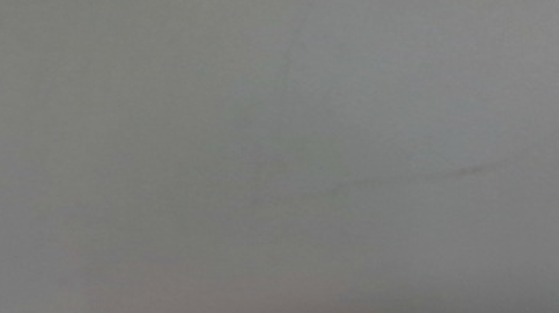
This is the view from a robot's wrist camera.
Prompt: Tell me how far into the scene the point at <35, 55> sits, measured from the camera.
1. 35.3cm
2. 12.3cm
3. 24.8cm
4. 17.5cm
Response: 2.

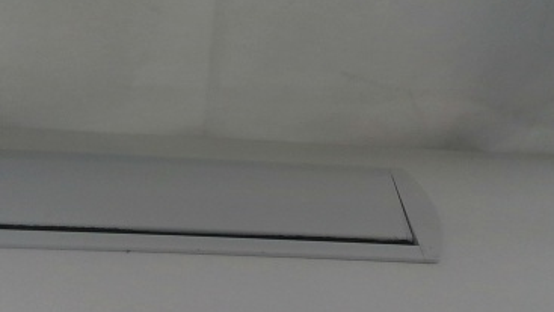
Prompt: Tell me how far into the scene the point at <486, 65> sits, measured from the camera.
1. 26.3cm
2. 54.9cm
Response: 2.

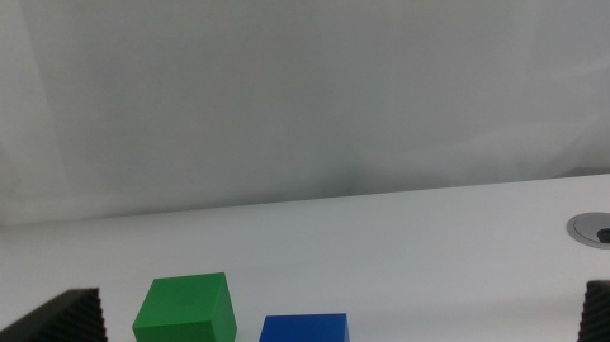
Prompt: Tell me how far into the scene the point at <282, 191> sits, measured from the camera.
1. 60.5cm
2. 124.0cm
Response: 1.

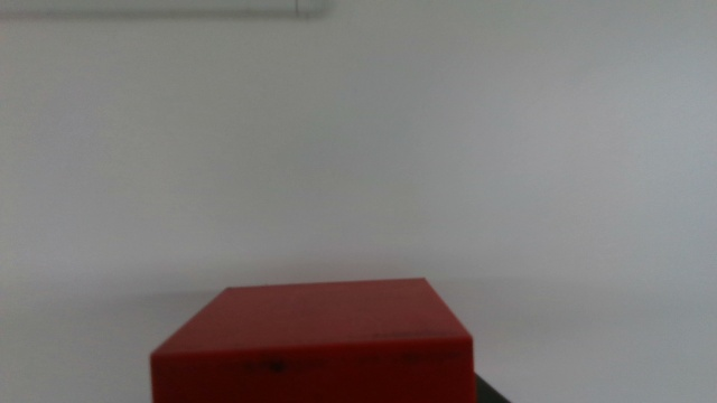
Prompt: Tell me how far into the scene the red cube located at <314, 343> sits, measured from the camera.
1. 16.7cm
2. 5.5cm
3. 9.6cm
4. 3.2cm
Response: 3.

